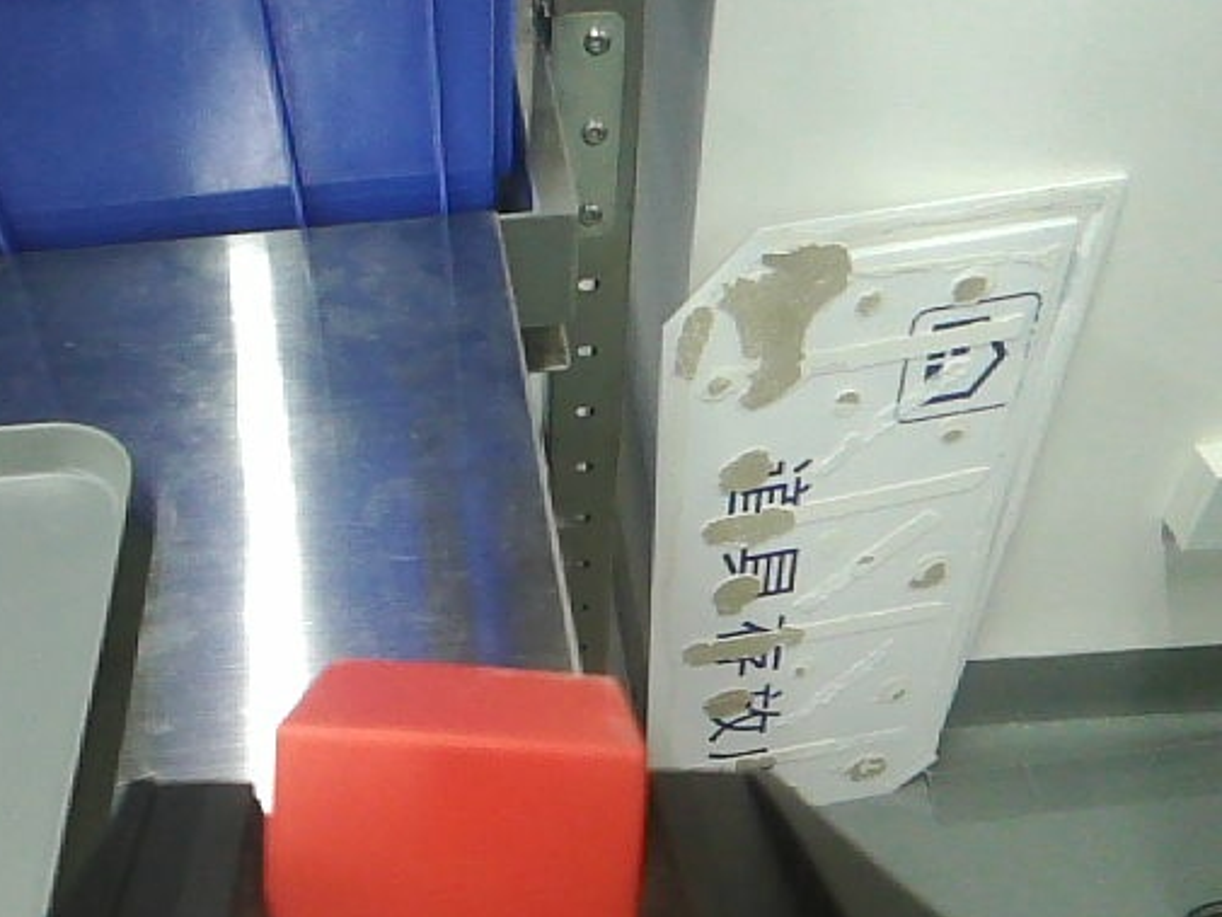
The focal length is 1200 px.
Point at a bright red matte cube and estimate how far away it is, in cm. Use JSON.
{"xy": [453, 874], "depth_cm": 10.1}
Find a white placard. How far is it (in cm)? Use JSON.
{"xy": [874, 477], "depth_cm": 91.9}
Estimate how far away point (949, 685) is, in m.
1.111
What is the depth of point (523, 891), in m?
0.101
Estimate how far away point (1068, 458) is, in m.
0.953
